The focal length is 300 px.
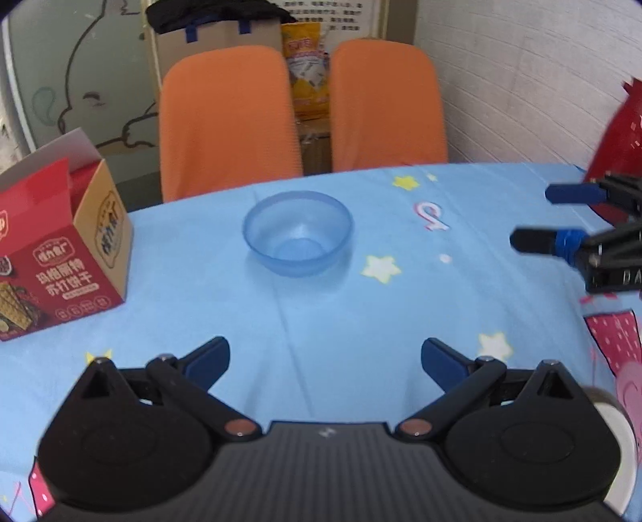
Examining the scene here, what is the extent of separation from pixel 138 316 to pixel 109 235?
8.6cm

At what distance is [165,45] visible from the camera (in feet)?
2.113

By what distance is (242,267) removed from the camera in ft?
0.922

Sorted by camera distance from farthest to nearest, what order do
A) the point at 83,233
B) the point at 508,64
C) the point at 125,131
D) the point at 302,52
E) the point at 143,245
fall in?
the point at 125,131 > the point at 302,52 > the point at 508,64 > the point at 143,245 > the point at 83,233

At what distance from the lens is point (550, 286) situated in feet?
0.903

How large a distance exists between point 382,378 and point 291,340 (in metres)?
0.078

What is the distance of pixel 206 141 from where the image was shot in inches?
25.74

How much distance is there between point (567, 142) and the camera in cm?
51.3

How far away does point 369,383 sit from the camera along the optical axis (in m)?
0.211

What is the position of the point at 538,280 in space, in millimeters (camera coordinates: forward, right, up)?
(281, 236, -15)

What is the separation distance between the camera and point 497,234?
0.328 metres

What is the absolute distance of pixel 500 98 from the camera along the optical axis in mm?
680

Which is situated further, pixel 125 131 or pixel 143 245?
pixel 125 131

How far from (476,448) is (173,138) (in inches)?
31.42

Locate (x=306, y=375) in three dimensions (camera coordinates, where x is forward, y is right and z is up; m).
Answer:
(0.214, -0.018, -0.081)

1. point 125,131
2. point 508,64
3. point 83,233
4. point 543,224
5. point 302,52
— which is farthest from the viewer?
point 125,131

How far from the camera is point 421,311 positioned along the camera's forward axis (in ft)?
0.834

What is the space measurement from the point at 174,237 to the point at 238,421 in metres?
0.300

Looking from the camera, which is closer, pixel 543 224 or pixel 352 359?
pixel 352 359

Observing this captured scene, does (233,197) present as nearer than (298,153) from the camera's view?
Yes

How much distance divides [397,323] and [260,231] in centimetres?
15.4

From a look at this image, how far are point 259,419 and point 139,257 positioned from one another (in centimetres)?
22.4

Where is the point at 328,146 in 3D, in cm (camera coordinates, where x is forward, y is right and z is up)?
(98.8, -1.0, 42.2)
